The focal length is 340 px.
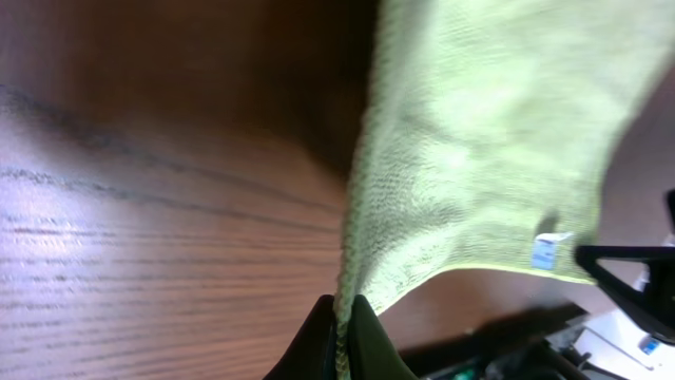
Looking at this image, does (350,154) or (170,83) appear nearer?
(170,83)

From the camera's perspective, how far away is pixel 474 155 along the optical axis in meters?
0.184

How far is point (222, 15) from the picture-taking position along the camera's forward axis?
0.098 m

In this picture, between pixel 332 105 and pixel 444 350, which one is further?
pixel 444 350

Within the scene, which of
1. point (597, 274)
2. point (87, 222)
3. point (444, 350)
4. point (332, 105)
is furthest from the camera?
point (444, 350)

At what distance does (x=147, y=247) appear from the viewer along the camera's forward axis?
11.7 cm

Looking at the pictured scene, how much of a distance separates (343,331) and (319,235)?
3.27 inches

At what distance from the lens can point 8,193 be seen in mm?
90

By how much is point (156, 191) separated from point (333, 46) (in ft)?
0.255

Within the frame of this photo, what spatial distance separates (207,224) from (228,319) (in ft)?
0.174

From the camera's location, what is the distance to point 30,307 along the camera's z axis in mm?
106

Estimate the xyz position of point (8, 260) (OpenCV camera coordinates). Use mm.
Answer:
(-95, 20, 97)

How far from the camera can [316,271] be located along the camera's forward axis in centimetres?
17.0

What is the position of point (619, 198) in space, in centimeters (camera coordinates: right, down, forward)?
(29.5, 0.9, 35.7)

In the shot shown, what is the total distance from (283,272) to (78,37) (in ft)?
0.372

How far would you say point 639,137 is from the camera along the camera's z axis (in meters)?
0.322

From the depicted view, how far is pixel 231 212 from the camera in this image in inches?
5.08
